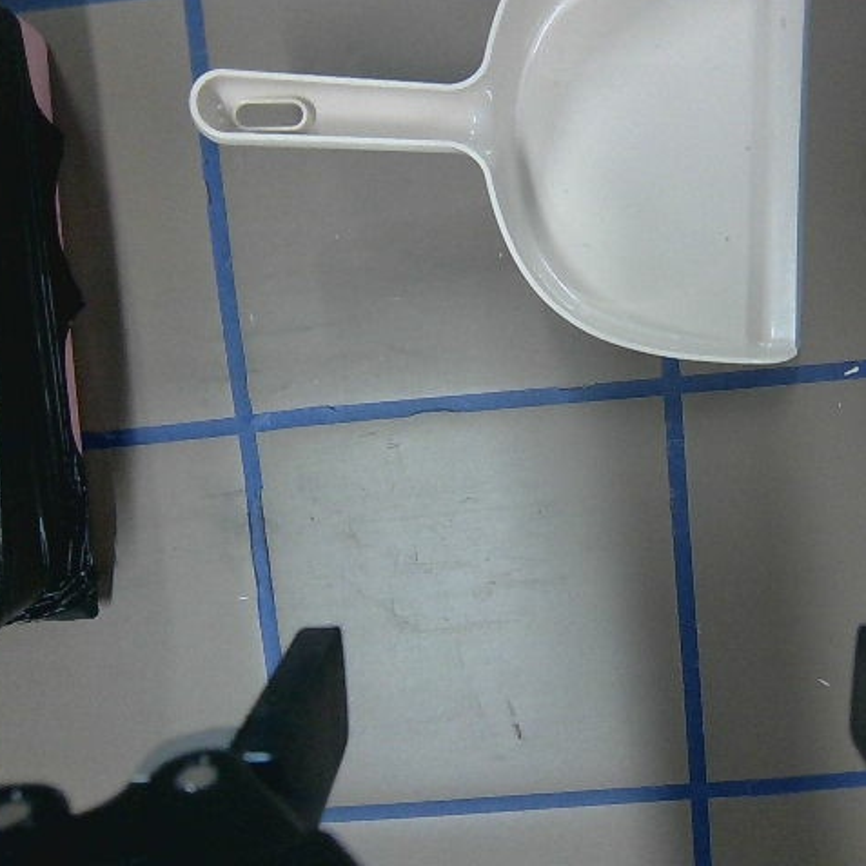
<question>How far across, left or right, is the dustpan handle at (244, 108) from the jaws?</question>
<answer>Left 146 mm</answer>
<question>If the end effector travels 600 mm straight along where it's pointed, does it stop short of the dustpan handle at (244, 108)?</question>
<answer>No</answer>
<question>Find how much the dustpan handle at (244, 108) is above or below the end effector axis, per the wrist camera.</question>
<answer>Up 132 mm</answer>
